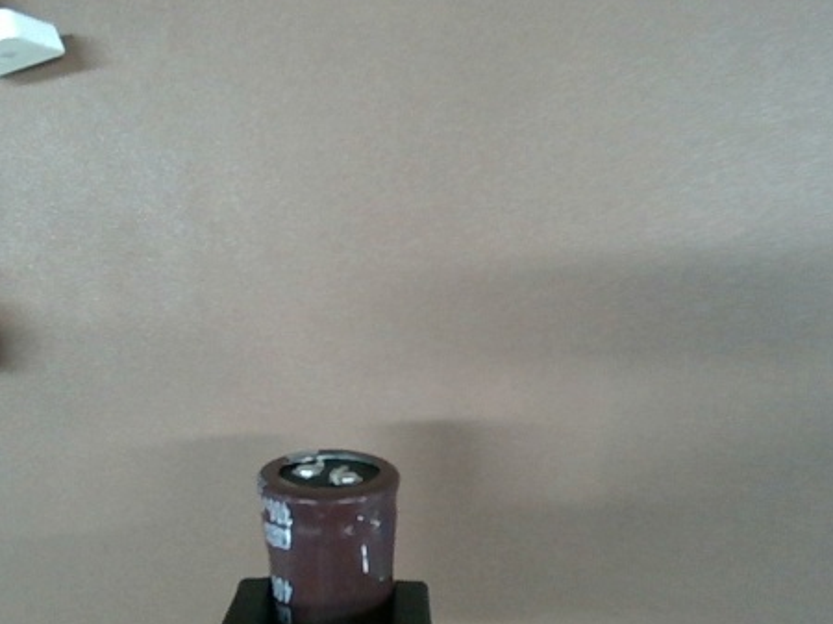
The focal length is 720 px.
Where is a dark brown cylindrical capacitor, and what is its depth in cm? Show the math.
Pixel: (326, 499)
Opposite edges: (276, 608), (389, 608)
Size in the image = 389 - 276 = 113 px
Actual size ~ 2.3 cm
Depth = focal length * actual size / size in the image = 720 * 2.3 / 113 = 14.7 cm
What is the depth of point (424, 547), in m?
0.225
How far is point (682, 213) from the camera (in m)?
0.203
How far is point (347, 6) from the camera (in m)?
0.198
